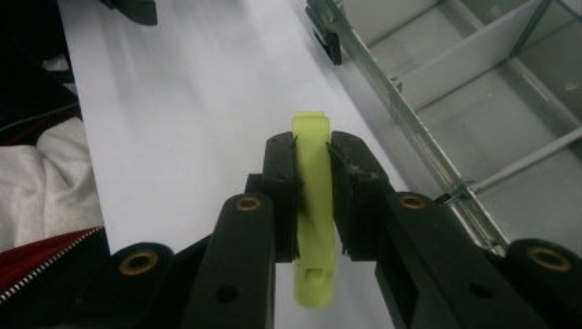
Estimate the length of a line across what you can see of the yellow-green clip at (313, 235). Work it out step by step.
Actual span ≈ 6.6 cm
Opposite edges: (313, 111), (314, 307)
Span in pixels = √((314 - 313)² + (307 - 111)²) = 196 px
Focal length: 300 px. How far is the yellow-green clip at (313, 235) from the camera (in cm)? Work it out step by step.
Distance from the camera = focal length × actual span / span in pixels = 300 × 6.6 / 196 = 10.1 cm
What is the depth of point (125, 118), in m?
0.223
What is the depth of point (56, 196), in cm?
24.2
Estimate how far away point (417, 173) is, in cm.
14.6
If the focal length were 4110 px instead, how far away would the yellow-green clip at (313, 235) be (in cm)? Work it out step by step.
Distance from the camera = focal length × actual span / span in pixels = 4110 × 6.6 / 196 = 138.4 cm
